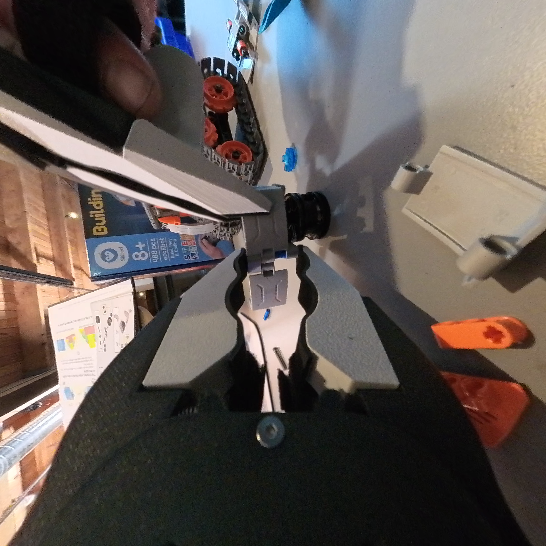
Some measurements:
distance camera to the pale worktop at (384, 88) (mm): 90
pixel (368, 278) depth from viewpoint (mm): 116
extra camera distance pixel (14, 248) compared to pixel (406, 172) (mm): 3415
